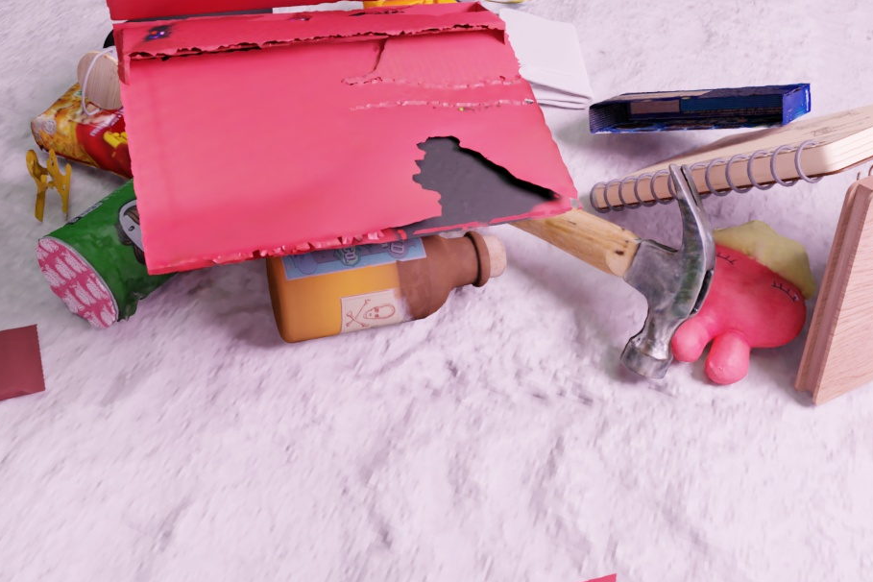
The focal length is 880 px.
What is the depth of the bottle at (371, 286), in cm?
58.8
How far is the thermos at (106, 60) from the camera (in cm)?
70.2
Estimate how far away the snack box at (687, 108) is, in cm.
69.5
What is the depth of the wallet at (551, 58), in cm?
80.0
